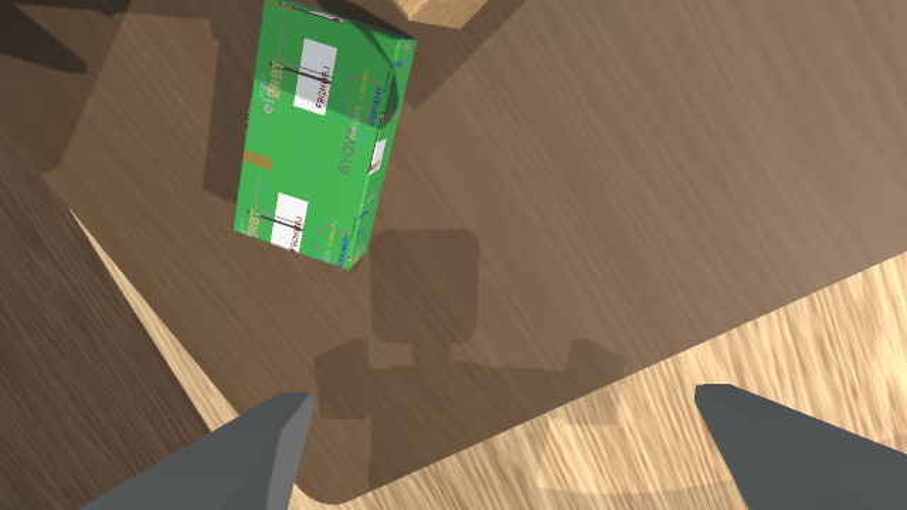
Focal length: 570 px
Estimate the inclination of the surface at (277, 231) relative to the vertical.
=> 90 degrees
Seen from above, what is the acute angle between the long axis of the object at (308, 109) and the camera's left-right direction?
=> 74 degrees
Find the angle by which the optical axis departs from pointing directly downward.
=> 22 degrees
